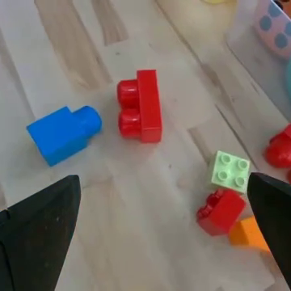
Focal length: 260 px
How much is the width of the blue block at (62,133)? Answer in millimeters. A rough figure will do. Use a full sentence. Measured across, the blue block at (62,133) comes to 40 mm.
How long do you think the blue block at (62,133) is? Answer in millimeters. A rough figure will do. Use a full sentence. The longest side of the blue block at (62,133) is approximately 58 mm.
